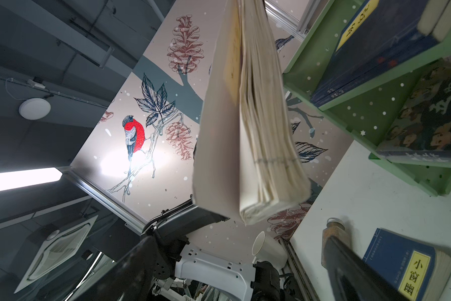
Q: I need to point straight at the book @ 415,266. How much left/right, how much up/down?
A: Right by 28.3 cm, down by 19.6 cm.
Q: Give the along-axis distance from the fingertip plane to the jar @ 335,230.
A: 22.9 cm.
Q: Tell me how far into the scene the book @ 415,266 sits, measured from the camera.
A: 27.3 cm.
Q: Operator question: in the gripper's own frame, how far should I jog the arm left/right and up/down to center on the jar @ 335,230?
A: Right by 24.0 cm, down by 27.9 cm.
